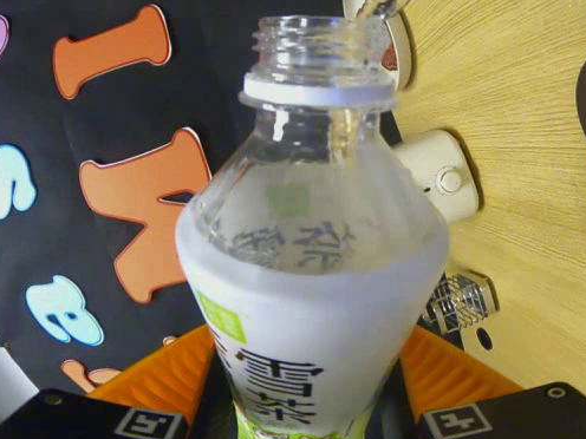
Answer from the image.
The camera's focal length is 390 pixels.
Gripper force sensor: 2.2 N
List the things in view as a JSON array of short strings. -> ["bottle with a white label", "orange and black gripper fingers", "black surface with colourful letters", "wood-grain surface", "cream object with a round knob", "metal object with a slotted grid"]
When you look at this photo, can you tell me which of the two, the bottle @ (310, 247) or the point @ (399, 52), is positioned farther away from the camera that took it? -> The point @ (399, 52).
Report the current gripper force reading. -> The gripper force sensor reads 2.2 N.
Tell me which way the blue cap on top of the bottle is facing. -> There is no blue cap on the bottle; its top is open, with a white ring around the neck.
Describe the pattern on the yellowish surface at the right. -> Fine wood-grain lines
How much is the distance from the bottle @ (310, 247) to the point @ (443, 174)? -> 14.9 in.
